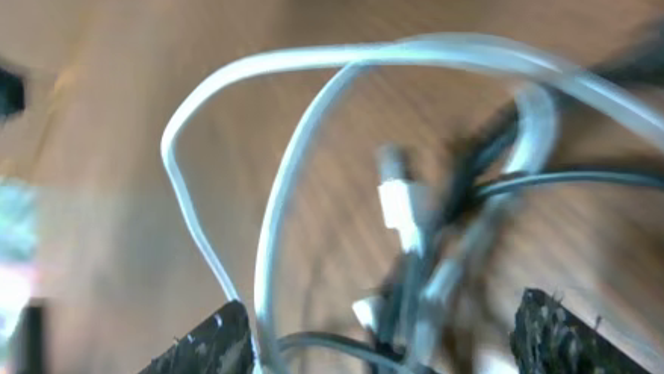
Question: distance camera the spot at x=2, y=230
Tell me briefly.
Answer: 0.959 m, roughly.

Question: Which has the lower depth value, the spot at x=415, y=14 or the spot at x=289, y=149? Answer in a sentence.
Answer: That would be the spot at x=415, y=14.

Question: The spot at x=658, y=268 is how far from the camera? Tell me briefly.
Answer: Close to 0.105 m.

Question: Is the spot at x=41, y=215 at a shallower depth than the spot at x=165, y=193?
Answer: no

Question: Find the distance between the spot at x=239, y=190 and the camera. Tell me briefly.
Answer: Approximately 0.269 m.

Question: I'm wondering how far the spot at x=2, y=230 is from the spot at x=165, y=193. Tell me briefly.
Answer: Roughly 0.784 m in a straight line.

